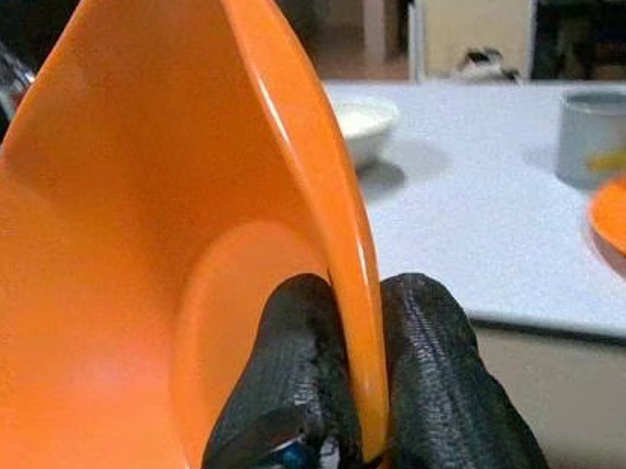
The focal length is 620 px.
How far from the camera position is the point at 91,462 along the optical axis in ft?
0.609

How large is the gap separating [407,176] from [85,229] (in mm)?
483

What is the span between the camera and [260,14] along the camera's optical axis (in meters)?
0.085

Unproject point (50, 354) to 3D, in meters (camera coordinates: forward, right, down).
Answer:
(0.194, -0.084, 0.038)

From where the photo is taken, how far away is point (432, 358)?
6.6 cm

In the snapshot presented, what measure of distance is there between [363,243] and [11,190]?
0.152 metres

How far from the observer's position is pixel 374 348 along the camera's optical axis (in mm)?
67

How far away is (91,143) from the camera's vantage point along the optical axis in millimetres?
172

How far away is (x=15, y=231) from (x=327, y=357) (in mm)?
157

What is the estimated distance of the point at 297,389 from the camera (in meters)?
0.062

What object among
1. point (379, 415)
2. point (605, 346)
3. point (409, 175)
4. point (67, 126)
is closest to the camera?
point (379, 415)

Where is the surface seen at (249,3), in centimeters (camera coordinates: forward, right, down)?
(8.6, -0.9, -3.2)

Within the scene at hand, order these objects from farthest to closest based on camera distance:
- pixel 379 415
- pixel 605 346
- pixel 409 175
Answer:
pixel 409 175 → pixel 605 346 → pixel 379 415

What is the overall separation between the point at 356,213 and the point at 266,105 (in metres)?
0.018

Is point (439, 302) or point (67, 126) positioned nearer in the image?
point (439, 302)

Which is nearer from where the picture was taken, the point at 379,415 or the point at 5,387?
the point at 379,415

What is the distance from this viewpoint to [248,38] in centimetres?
8.3

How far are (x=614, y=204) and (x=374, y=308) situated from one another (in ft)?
1.680

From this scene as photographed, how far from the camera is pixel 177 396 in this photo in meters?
0.184

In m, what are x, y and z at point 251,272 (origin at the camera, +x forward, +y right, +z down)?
(0.151, -0.015, 0.009)

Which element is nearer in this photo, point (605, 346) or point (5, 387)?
point (5, 387)

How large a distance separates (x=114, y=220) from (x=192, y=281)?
31mm

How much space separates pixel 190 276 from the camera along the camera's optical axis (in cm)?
17.9
